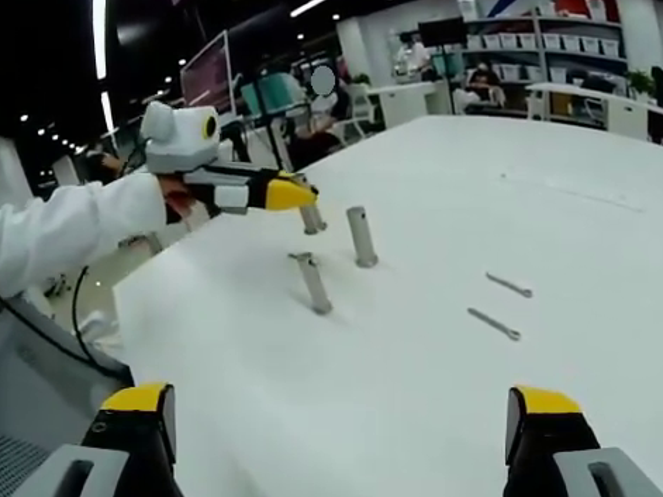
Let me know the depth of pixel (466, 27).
373.6 cm.
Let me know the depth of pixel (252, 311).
30.9 cm.
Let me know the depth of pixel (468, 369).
18.8 cm.
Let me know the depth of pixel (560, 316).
19.5 cm.
